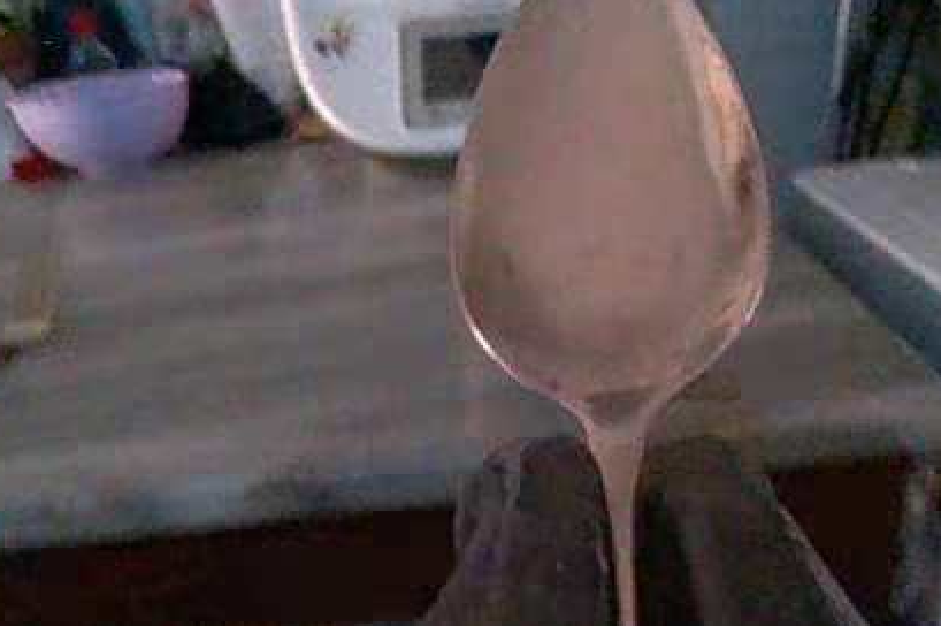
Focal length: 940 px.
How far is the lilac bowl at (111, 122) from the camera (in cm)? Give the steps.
True size ≈ 12.1 cm
Edge pixels: (29, 135), (186, 111)
Apparent size = sqrt((186 - 29)^2 + (135 - 111)^2) = 159 px
Distance from the camera = focal length * true size / apparent size = 940 * 12.1 / 159 = 71.5 cm
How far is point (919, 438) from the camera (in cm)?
31.9
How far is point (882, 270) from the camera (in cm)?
46.7
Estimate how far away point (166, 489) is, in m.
0.316
